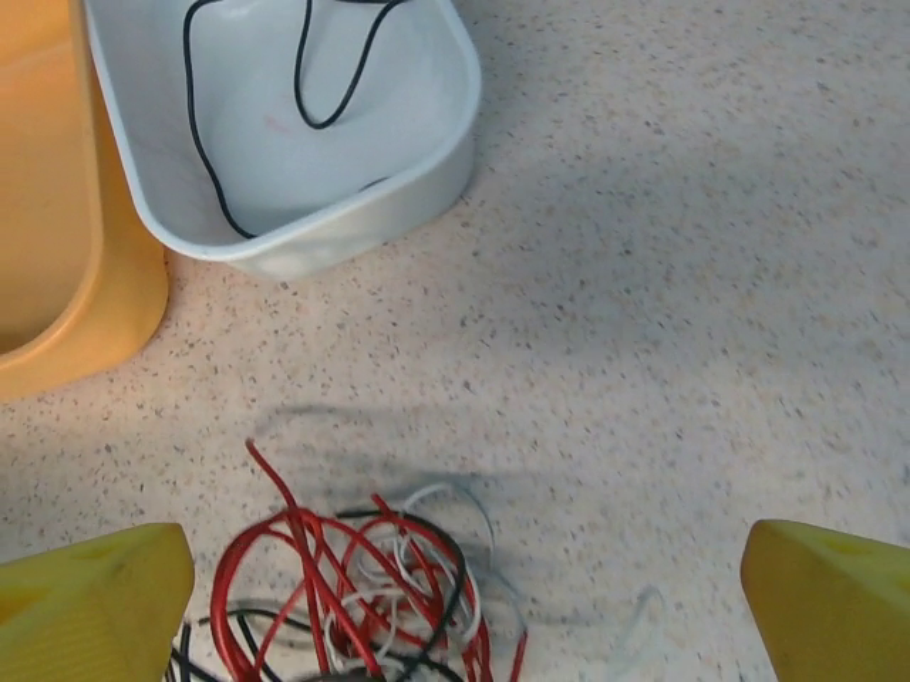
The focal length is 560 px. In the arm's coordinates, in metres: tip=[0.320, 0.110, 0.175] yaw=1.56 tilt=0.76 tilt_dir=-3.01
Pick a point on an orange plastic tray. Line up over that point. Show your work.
Orange plastic tray: pixel (51, 103)
Spot straight below the gripper: (512, 526)
Error right in the picture: about -0.275 m
Error up in the picture: about 0.249 m
Picture right, in the arm's axes = (cos(yaw), sin(yaw)) = (cos(1.56), sin(1.56)) = (0.011, 1.000)
Picture up, in the arm's axes = (-sin(yaw), cos(yaw)) = (-1.000, 0.011)
Move = error right * picture right + error up * picture up = -0.275 * (0.011, 1.000) + 0.249 * (-1.000, 0.011) = (-0.252, -0.272) m
Target = tip + move = (0.320, 0.110) + (-0.252, -0.272) = (0.068, -0.162) m
Distance to move = sqrt((-0.252)^2 + (-0.272)^2) = 0.371 m
Already lined up (within 0.02 m)? 0.371 >= 0.02, so no
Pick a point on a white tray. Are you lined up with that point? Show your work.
White tray: pixel (320, 195)
Spot straight below the gripper: (512, 526)
Error right in the picture: about -0.097 m
Error up in the picture: about 0.170 m
Picture right, in the arm's axes = (cos(yaw), sin(yaw)) = (cos(1.56), sin(1.56)) = (0.011, 1.000)
Picture up, in the arm's axes = (-sin(yaw), cos(yaw)) = (-1.000, 0.011)
Move = error right * picture right + error up * picture up = -0.097 * (0.011, 1.000) + 0.170 * (-1.000, 0.011) = (-0.171, -0.095) m
Target = tip + move = (0.320, 0.110) + (-0.171, -0.095) = (0.149, 0.015) m
Distance to move = sqrt((-0.171)^2 + (-0.095)^2) = 0.196 m
Lined up (within 0.02 m)? 0.196 >= 0.02, so no
